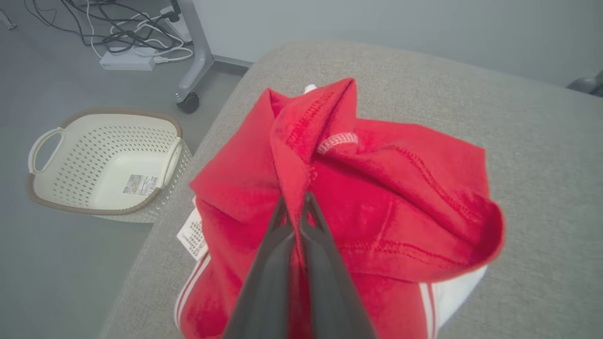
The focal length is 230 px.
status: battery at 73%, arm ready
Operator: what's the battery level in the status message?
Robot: 73%
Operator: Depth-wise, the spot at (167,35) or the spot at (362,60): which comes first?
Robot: spot at (362,60)
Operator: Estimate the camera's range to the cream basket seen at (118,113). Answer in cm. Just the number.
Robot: 51.8
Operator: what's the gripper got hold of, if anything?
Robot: a piece of red fabric
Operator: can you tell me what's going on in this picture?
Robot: a dark two-fingered gripper is over some red cloth with white trim on a grey surface, with a pale basket and some tangled cables off to the left.
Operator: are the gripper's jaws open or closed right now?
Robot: closed, or nearly so
